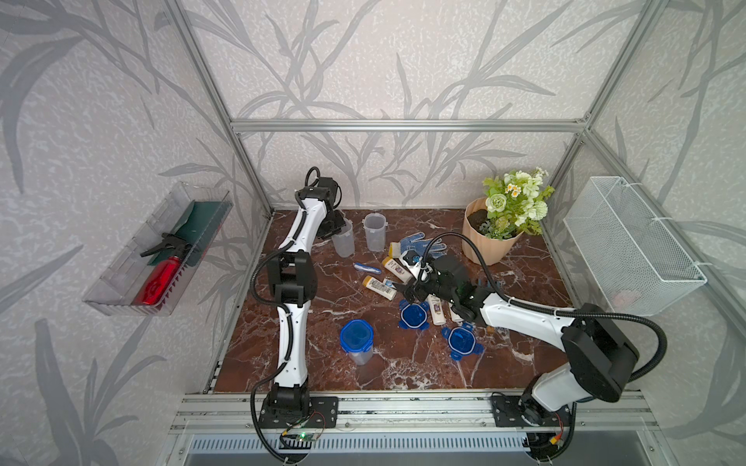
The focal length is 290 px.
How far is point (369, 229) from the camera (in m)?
0.985
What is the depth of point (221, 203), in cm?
74.1
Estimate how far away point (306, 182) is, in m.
0.956
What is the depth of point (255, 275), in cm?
55.0
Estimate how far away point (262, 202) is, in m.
1.173
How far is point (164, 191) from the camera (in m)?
0.719
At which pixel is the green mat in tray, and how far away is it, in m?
(200, 221), 0.777 m
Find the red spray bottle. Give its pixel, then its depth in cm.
(174, 247), 66.1 cm
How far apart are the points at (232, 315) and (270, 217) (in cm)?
44.8
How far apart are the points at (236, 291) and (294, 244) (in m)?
0.558
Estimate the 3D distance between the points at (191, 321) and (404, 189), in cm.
85.4
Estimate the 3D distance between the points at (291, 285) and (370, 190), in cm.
64.9
